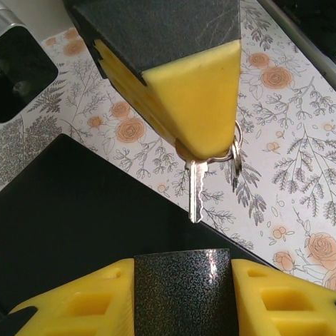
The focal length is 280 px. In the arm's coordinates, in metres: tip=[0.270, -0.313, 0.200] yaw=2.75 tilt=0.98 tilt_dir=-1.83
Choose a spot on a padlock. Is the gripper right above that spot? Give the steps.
Padlock: at (181, 291)
Where the gripper would land: (185, 273)
Gap right in the image ≈ 0.001 m
Gap up in the image ≈ -0.006 m
Image right, in the arm's axes = (cos(yaw), sin(yaw)) = (cos(2.75), sin(2.75)) = (-0.924, 0.382)
Image up, in the arm's axes = (-sin(yaw), cos(yaw)) = (-0.382, -0.924)
Move = gap right × image right + gap up × image up = 0.001 × (-0.924, 0.382) + (-0.006) × (-0.382, -0.924) = (0.001, 0.006) m
New position = tip + move = (0.270, -0.313) + (0.001, 0.006) = (0.271, -0.307) m
Distance to move = √(0.001² + 0.006²) = 0.006 m
Lined up (within 0.02 m)? 0.006 < 0.02, so yes
